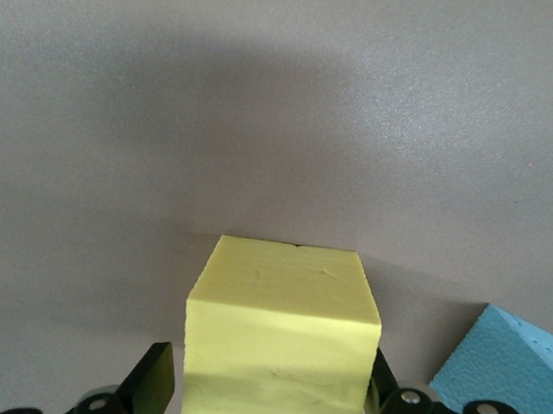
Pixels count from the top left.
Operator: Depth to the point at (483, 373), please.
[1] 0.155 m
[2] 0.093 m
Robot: 1
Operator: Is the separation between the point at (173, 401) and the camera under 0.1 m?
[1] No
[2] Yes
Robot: 1
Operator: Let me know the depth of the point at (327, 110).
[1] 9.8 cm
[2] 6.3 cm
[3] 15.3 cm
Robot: 3
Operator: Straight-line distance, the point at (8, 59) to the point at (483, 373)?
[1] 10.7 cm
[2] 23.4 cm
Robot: 2
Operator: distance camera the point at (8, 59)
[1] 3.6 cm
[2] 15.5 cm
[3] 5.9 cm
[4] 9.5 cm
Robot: 2
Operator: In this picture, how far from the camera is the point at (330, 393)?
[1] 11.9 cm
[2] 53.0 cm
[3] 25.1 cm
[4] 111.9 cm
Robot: 1
